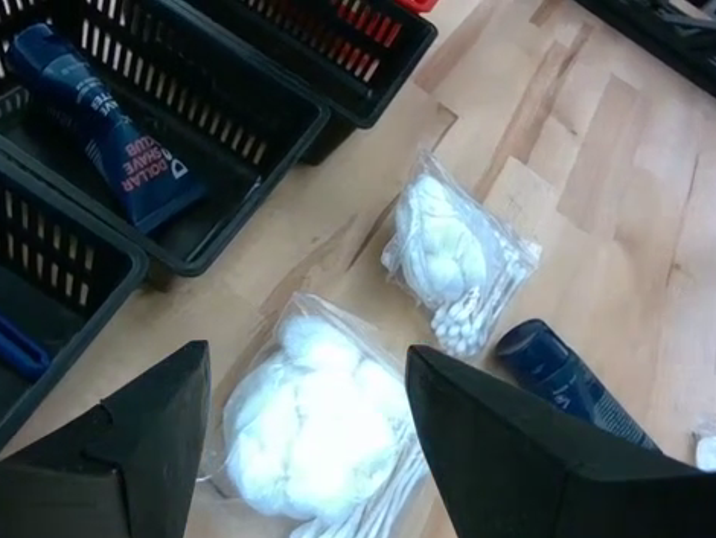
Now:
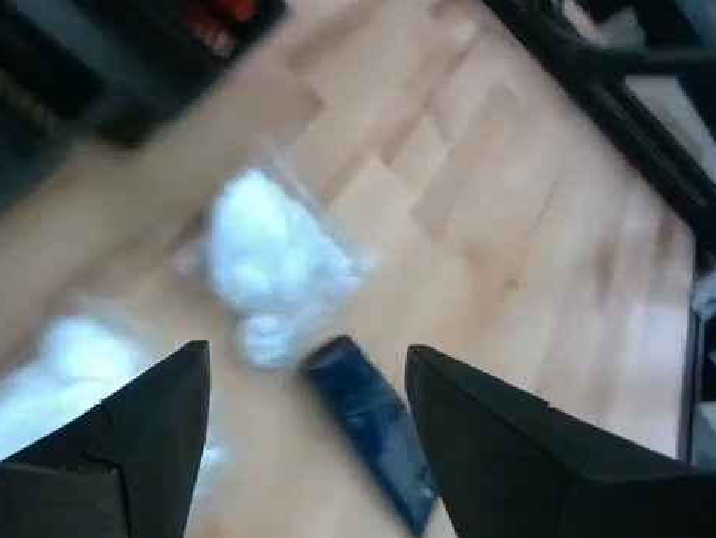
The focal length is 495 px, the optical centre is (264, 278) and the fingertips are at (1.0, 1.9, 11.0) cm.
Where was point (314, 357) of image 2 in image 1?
[504, 343]
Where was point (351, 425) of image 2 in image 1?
[558, 404]
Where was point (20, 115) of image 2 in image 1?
[228, 147]
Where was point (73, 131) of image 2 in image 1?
[294, 150]
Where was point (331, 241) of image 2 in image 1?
[500, 235]
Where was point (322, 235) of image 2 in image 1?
[492, 229]
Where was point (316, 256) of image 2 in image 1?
[491, 249]
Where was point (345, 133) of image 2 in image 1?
[482, 139]
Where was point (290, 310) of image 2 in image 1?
[479, 298]
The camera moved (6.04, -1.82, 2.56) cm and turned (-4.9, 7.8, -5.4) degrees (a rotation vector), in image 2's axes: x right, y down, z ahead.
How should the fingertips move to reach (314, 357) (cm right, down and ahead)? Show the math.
In image 1: (504, 343)
Lens distortion: small
With the camera's turn undone = (504, 343) rotated by (4.9, -7.8, 5.4) degrees = (419, 316)
Parallax in x = 419 - 314 = 105 px
Pixels from centre = 419 - 264 = 155 px
Depth = (focal length * move right - pixels from centre * move ahead) / parallax = (495 * 6.04 - 155 * 2.56) / 105 = (2989.8 - 396.8) / 105 = 2593 / 105 = 24.7 cm
Right of the camera = (x - centre x) * depth / focal length = (314 - 264) * 24.7 / 495 = 2.5 cm
Down from the camera = (y - centre y) * depth / focal length = (357 - 278) * 24.7 / 495 = 3.9 cm
From the fingertips = (right, down, depth) - fingertips = (2.5, 3.9, 24.7) - (1.0, 1.9, 11.0) = (1.5, 2.0, 13.7) cm
Would closing now pinch that exact spot? no
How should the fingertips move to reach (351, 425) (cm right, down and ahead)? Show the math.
In image 1: (558, 404)
Lens distortion: small
With the camera's turn undone = (558, 404) rotated by (4.9, -7.8, 5.4) degrees = (459, 375)
Parallax in x = 459 - 351 = 108 px
Pixels from centre = 459 - 264 = 195 px
Depth = (focal length * move right - pixels from centre * move ahead) / parallax = (495 * 6.04 - 195 * 2.56) / 108 = (2989.8 - 499.2) / 108 = 2490.6 / 108 = 23.1 cm
Right of the camera = (x - centre x) * depth / focal length = (351 - 264) * 23.1 / 495 = 4.1 cm
Down from the camera = (y - centre y) * depth / focal length = (425 - 278) * 23.1 / 495 = 6.9 cm
From the fingertips = (right, down, depth) - fingertips = (4.1, 6.9, 23.1) - (1.0, 1.9, 11.0) = (3.1, 5.0, 12.1) cm
Would closing now pinch that exact spot? no
